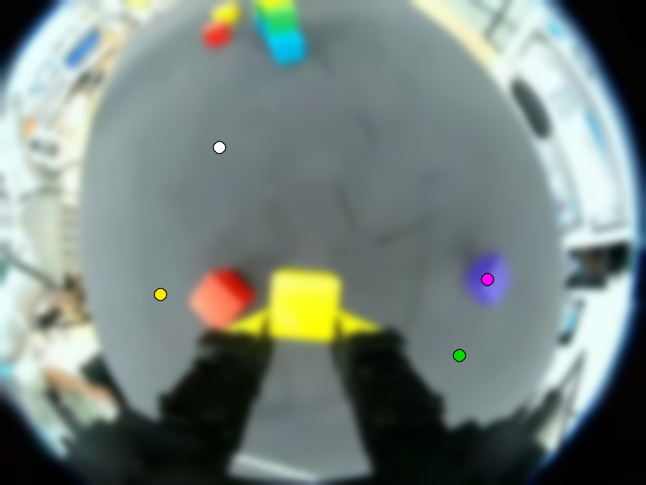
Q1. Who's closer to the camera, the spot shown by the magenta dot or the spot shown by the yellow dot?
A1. The spot shown by the magenta dot.

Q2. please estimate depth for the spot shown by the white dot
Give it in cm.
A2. 16.3 centimeters.

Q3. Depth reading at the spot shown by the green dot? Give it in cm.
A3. 13.9 centimeters.

